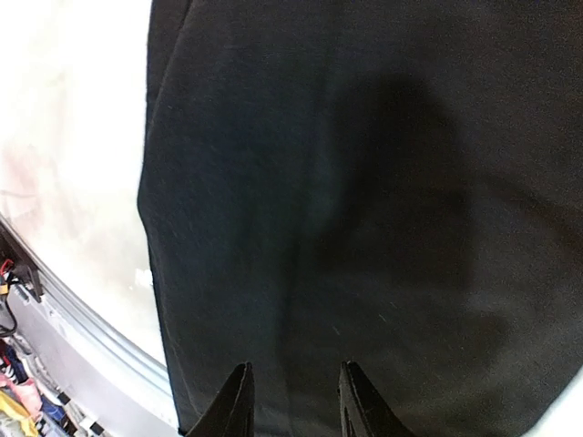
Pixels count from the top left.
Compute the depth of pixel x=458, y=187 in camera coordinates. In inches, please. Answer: 3.9 inches
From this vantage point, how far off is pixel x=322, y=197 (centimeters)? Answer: 11.9 centimeters
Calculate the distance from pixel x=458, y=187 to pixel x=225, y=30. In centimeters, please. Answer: 10.6 centimeters
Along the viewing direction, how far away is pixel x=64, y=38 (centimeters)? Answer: 14.6 centimeters
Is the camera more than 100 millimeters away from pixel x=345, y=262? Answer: yep
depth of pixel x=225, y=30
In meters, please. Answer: 0.105 meters
